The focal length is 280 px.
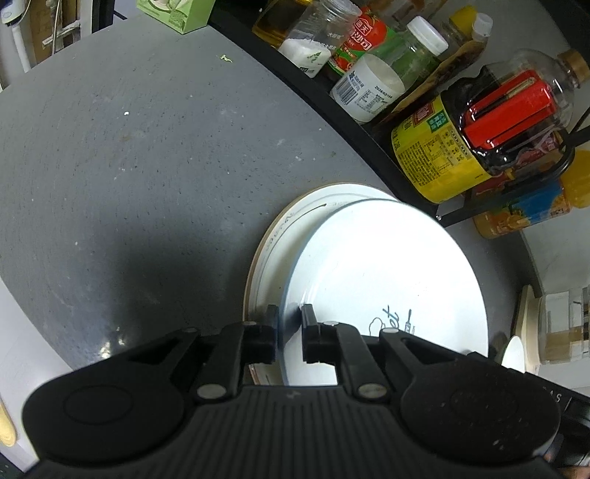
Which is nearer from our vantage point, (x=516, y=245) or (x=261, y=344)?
(x=261, y=344)

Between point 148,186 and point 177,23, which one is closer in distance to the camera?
point 148,186

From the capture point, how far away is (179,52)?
8.01 inches

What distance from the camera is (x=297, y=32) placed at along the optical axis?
0.21 meters

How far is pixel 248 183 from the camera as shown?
204 millimetres

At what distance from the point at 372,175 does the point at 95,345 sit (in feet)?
0.93

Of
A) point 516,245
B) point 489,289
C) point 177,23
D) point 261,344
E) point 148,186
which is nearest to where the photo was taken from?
point 261,344

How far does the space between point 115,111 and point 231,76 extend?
4.56 inches

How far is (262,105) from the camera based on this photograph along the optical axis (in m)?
0.23

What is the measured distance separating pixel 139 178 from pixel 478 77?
30.0 centimetres

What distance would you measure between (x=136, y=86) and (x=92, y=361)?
8.35 inches

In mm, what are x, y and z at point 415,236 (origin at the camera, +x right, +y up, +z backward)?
(100, 7, -209)

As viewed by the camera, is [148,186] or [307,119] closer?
[148,186]

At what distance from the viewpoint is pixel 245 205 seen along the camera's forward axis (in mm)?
198

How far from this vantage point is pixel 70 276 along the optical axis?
0.13 metres

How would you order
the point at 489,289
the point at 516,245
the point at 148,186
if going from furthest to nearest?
the point at 516,245, the point at 489,289, the point at 148,186

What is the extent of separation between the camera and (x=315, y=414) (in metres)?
0.05

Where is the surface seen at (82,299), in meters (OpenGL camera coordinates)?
(-0.128, -0.033, -0.130)

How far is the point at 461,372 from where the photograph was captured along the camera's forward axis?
0.201ft

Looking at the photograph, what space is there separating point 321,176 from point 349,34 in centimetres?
14.9

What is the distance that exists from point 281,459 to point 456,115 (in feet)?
0.87

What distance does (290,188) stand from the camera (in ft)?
0.73

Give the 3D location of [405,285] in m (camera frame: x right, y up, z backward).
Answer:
(0.093, -0.033, -0.212)
